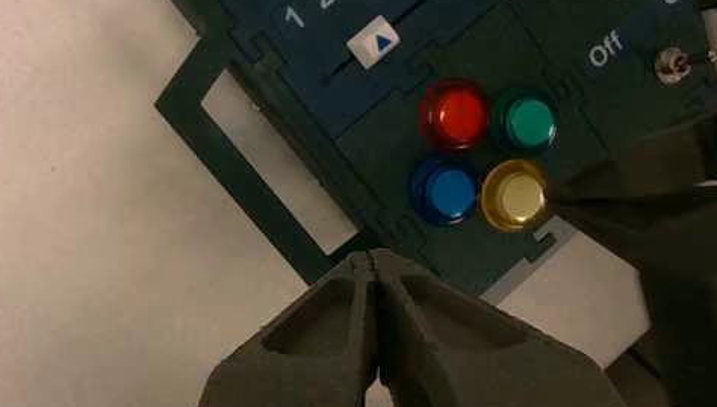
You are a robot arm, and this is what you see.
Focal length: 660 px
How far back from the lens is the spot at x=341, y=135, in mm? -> 275
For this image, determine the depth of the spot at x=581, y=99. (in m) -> 0.301
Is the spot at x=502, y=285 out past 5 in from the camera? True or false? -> true
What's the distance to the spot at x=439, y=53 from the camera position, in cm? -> 28.0
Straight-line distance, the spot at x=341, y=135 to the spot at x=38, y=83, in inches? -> 6.4
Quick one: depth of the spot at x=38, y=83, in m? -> 0.320
